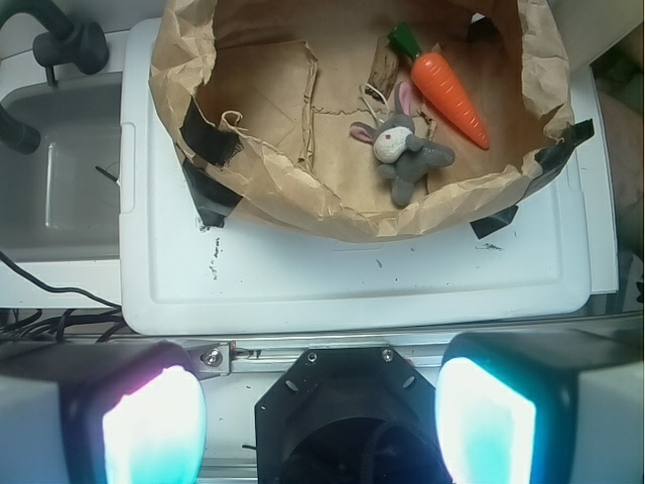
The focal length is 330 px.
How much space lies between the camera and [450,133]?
11.38 inches

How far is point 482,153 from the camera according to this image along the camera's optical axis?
0.286 m

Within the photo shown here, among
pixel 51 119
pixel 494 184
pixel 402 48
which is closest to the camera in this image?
pixel 494 184

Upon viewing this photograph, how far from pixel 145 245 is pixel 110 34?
232 millimetres

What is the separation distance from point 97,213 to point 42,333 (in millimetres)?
140

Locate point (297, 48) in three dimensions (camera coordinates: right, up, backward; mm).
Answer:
(-8, 174, -286)

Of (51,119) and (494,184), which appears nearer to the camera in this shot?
(494,184)

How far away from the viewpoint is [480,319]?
0.279 meters

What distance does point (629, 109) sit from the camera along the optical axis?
0.291m

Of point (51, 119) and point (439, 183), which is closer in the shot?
point (439, 183)

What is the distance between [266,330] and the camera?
280 millimetres

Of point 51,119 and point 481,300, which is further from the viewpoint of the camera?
point 51,119

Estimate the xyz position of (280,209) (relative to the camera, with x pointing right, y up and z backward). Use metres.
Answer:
(-0.014, 0.020, -0.177)

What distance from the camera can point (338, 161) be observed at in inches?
11.46

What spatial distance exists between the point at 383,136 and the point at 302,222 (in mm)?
121

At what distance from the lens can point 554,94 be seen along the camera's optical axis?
183mm

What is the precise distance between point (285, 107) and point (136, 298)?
8.34 inches

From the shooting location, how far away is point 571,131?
6.46 inches

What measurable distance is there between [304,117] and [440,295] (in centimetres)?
19.3

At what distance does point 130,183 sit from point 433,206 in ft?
0.831

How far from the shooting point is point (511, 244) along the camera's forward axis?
28.4cm

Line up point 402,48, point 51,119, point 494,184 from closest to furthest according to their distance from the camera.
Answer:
point 494,184 < point 402,48 < point 51,119

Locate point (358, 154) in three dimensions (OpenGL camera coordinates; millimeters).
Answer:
(46, 81, -292)
